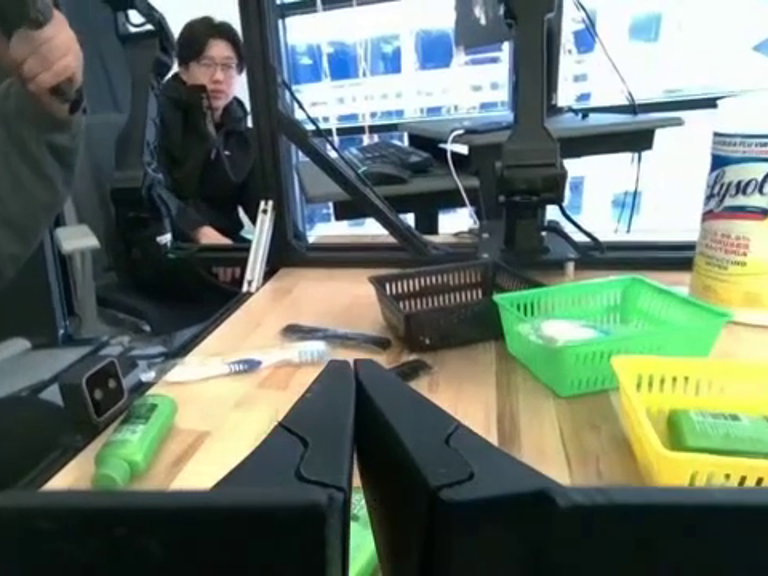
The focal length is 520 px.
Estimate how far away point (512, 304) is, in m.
0.497
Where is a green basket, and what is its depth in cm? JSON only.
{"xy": [578, 373], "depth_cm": 40.6}
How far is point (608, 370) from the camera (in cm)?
40.7
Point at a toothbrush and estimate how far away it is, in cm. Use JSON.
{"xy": [304, 352], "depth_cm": 53.5}
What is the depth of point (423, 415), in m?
0.077
